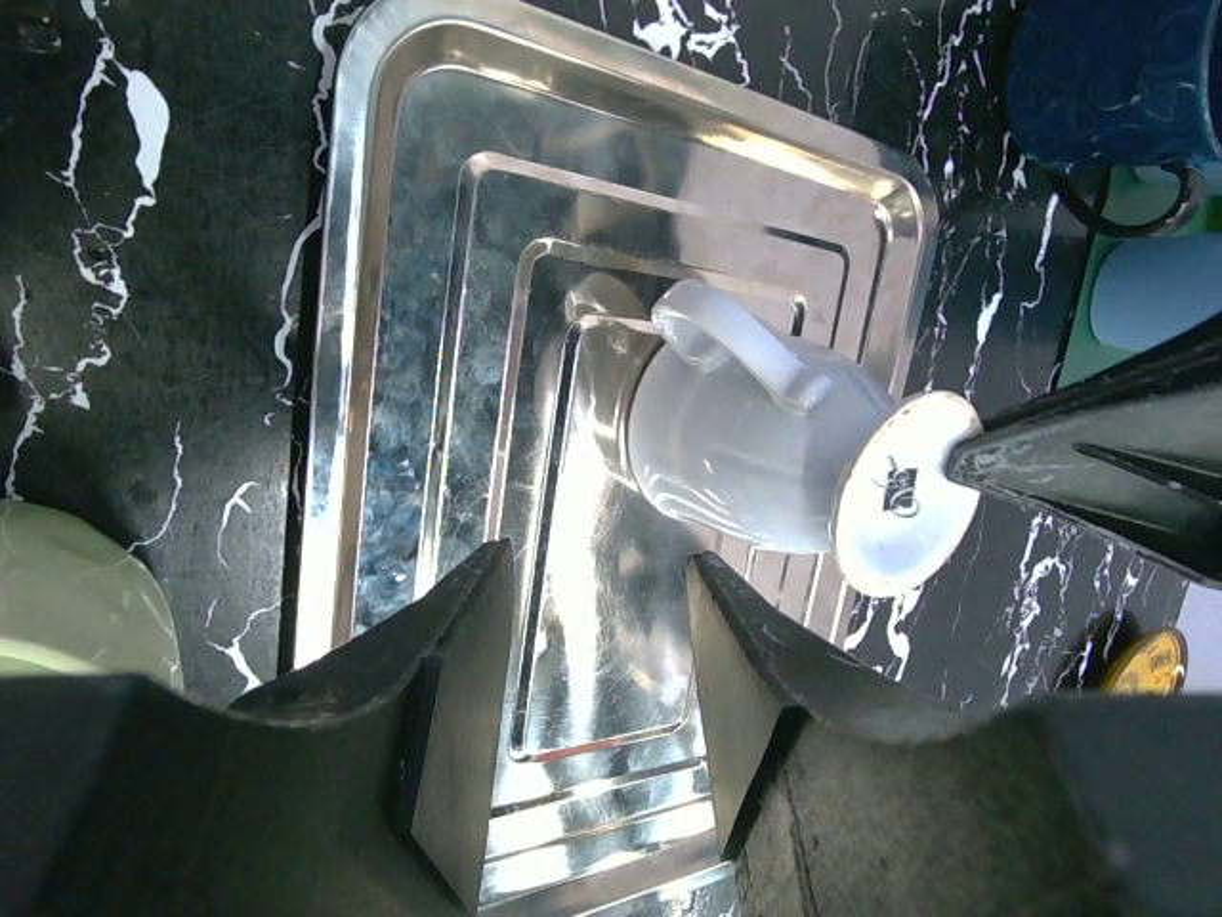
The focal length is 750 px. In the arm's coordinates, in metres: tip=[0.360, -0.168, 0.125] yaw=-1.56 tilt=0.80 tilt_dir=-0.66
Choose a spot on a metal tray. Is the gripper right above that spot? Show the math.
Metal tray: at (537, 172)
Spot straight below the gripper: (420, 446)
Offset right in the picture ≈ 0.042 m
Offset up in the picture ≈ 0.086 m
Picture right, in the arm's axes = (cos(yaw), sin(yaw)) = (cos(-1.56), sin(-1.56)) = (0.011, -1.000)
Picture up, in the arm's axes = (-sin(yaw), cos(yaw)) = (1.000, 0.011)
Move = offset right × picture right + offset up × picture up = 0.042 × (0.011, -1.000) + 0.086 × (1.000, 0.011) = (0.086, -0.041) m
Goal = tip + move = (0.360, -0.168) + (0.086, -0.041) = (0.446, -0.209) m
Distance to move = √(0.086² + (-0.041)²) = 0.095 m
Lined up (within 0.02 m)? 0.095 ≥ 0.02, so no
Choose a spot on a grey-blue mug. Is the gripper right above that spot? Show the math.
Grey-blue mug: at (1114, 85)
Spot straight below the gripper: (420, 446)
Offset right in the picture ≈ 0.281 m
Offset up in the picture ≈ 0.133 m
Picture right, in the arm's axes = (cos(yaw), sin(yaw)) = (cos(-1.56), sin(-1.56)) = (0.011, -1.000)
Picture up, in the arm's axes = (-sin(yaw), cos(yaw)) = (1.000, 0.011)
Move = offset right × picture right + offset up × picture up = 0.281 × (0.011, -1.000) + 0.133 × (1.000, 0.011) = (0.136, -0.280) m
Goal = tip + move = (0.360, -0.168) + (0.136, -0.280) = (0.496, -0.448) m
Distance to move = √(0.136² + (-0.280)²) = 0.311 m
Lined up (within 0.02 m)? 0.311 ≥ 0.02, so no
